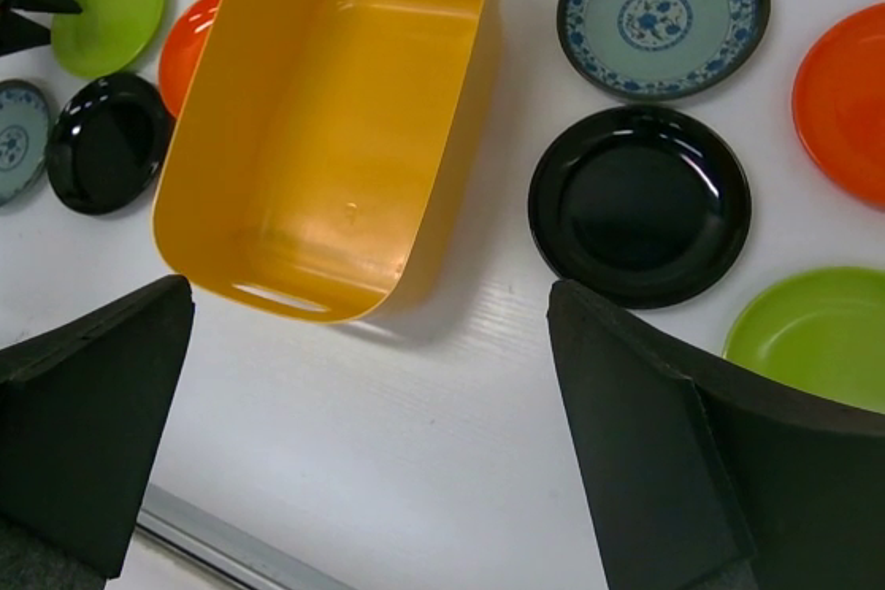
[request] Gripper tips nearest to the black plate at <639, 195> or the orange plate at <841, 76>?
[reply] the black plate
[request] The yellow bin at <325, 140> on the left side of the tool? Answer yes or no.
[reply] yes
[request] How deep is the yellow bin at <325, 140> relative to the fingertips, in the gripper's pointing direction? A rough figure will do.
[reply] 0.32 metres
